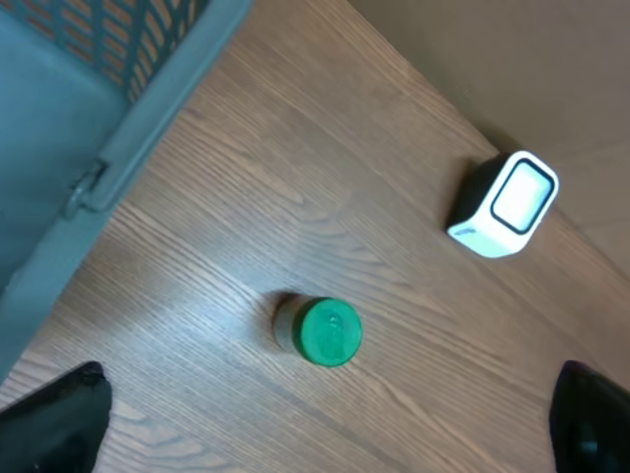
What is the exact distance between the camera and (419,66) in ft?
1.947

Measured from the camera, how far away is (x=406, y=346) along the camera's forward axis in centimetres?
54.3

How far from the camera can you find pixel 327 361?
15.96 inches

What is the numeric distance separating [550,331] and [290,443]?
433mm

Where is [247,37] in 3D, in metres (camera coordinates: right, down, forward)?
(-0.079, -0.233, 0.496)

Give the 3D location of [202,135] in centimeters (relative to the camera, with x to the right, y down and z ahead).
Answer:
(-12.3, -11.0, 46.4)

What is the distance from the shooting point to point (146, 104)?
180 millimetres

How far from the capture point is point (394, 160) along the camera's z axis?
0.563 meters

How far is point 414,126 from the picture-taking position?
582 mm

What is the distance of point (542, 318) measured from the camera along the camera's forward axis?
0.645 metres

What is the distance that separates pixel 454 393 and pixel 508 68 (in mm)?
420

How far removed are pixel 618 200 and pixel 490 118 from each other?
0.213 metres

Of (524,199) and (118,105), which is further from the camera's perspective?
(524,199)

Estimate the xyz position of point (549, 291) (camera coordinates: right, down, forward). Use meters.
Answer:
(0.359, 0.083, 0.657)

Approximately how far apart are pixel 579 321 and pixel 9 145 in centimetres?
79.0

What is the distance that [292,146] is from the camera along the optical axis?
505mm

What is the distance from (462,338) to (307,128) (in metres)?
0.346

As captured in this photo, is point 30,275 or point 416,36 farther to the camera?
point 416,36

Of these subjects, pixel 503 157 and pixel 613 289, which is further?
pixel 613 289

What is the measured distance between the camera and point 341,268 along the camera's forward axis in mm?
516

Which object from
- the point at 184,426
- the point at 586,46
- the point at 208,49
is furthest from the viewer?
the point at 586,46

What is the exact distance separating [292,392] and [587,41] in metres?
0.494

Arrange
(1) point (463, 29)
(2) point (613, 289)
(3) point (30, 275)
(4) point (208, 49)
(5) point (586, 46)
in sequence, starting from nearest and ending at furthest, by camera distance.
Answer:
(3) point (30, 275)
(4) point (208, 49)
(5) point (586, 46)
(1) point (463, 29)
(2) point (613, 289)
